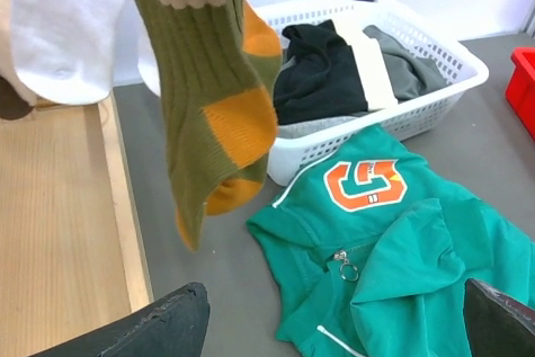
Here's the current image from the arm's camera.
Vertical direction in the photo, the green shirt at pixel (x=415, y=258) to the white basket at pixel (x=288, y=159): up.
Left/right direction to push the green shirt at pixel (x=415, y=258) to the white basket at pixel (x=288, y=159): left.
